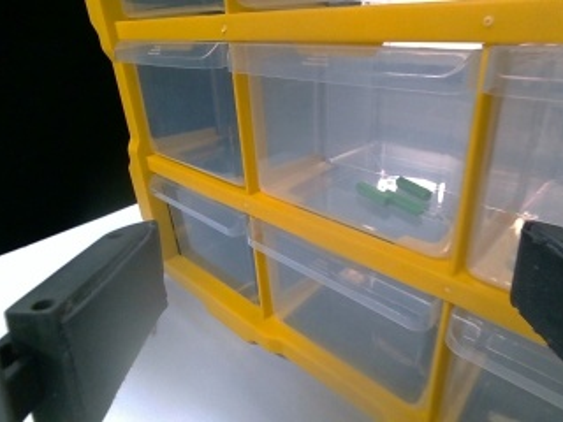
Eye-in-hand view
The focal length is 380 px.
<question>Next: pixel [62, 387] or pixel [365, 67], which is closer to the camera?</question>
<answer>Pixel [62, 387].</answer>
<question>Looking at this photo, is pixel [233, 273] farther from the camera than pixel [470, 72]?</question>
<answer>Yes.</answer>
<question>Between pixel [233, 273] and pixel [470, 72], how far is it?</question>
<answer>22.1cm.</answer>
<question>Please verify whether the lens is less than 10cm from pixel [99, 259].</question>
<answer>Yes.</answer>
